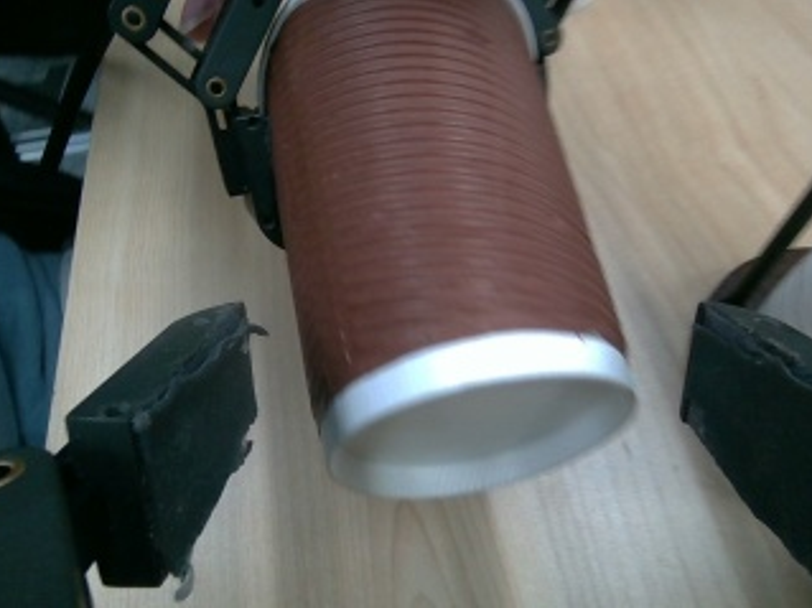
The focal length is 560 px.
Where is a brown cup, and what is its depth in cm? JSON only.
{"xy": [459, 326], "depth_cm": 9.1}
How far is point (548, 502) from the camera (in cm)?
18.6
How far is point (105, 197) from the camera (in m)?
0.266
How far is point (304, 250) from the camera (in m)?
0.110
